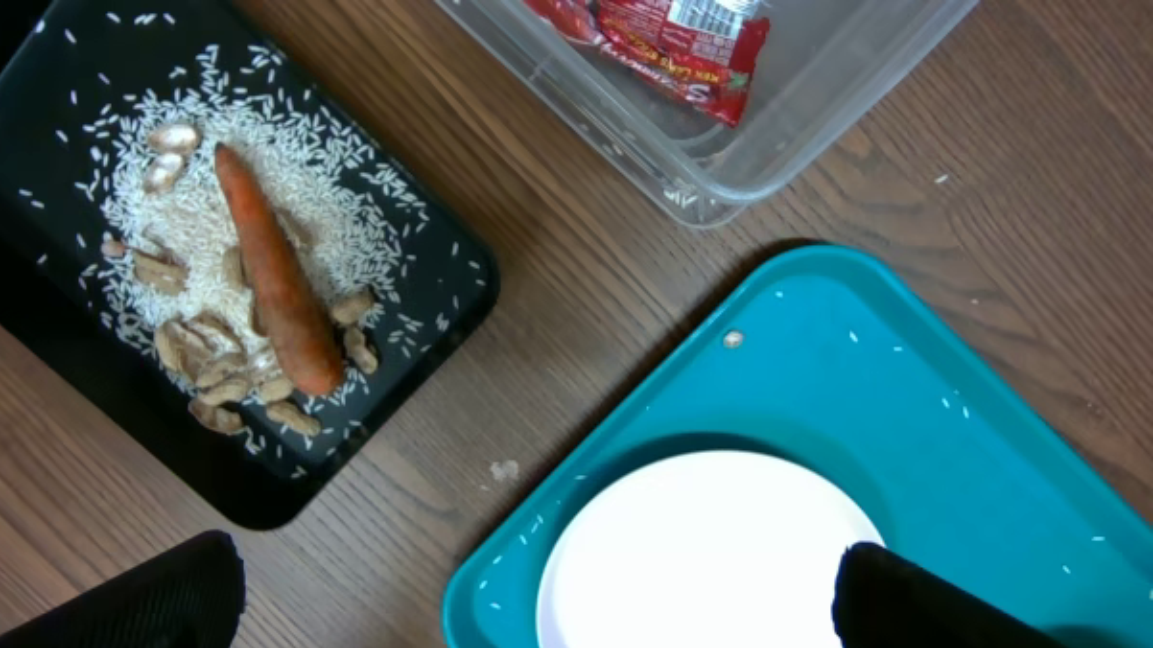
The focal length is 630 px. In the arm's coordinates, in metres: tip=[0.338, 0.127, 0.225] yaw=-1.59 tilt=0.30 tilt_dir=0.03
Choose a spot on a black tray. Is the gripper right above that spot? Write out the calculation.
Black tray: pixel (259, 487)
Where the gripper would land: (546, 343)
Gap right in the picture ≈ -0.153 m
Gap up in the picture ≈ -0.079 m
Picture right, in the arm's axes = (cos(yaw), sin(yaw)) = (cos(-1.59), sin(-1.59)) = (-0.019, -1.000)
Picture up, in the arm's axes = (-sin(yaw), cos(yaw)) = (1.000, -0.019)
Move = gap right × picture right + gap up × picture up = -0.153 × (-0.019, -1.000) + (-0.079) × (1.000, -0.019) = (-0.076, 0.155) m
New position = tip + move = (0.338, 0.127) + (-0.076, 0.155) = (0.262, 0.282) m
Distance to move = √((-0.076)² + 0.155²) = 0.173 m
Lined up (within 0.02 m)? 0.173 ≥ 0.02, so no
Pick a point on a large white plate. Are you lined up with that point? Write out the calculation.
Large white plate: pixel (689, 574)
Where the gripper would land: (546, 343)
Gap right in the picture ≈ 0.077 m
Gap up in the picture ≈ -0.124 m
Picture right, in the arm's axes = (cos(yaw), sin(yaw)) = (cos(-1.59), sin(-1.59)) = (-0.019, -1.000)
Picture up, in the arm's axes = (-sin(yaw), cos(yaw)) = (1.000, -0.019)
Move = gap right × picture right + gap up × picture up = 0.077 × (-0.019, -1.000) + (-0.124) × (1.000, -0.019) = (-0.125, -0.075) m
New position = tip + move = (0.338, 0.127) + (-0.125, -0.075) = (0.213, 0.052) m
Distance to move = √((-0.125)² + (-0.075)²) = 0.146 m
Lined up (within 0.02 m)? 0.146 ≥ 0.02, so no
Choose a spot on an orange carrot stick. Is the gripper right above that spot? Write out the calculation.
Orange carrot stick: pixel (305, 351)
Where the gripper would land: (546, 343)
Gap right in the picture ≈ -0.116 m
Gap up in the picture ≈ -0.001 m
Picture right, in the arm's axes = (cos(yaw), sin(yaw)) = (cos(-1.59), sin(-1.59)) = (-0.019, -1.000)
Picture up, in the arm's axes = (-sin(yaw), cos(yaw)) = (1.000, -0.019)
Move = gap right × picture right + gap up × picture up = -0.116 × (-0.019, -1.000) + (-0.001) × (1.000, -0.019) = (0.001, 0.116) m
New position = tip + move = (0.338, 0.127) + (0.001, 0.116) = (0.339, 0.243) m
Distance to move = √(0.001² + 0.116²) = 0.116 m
Lined up (within 0.02 m)? 0.116 ≥ 0.02, so no
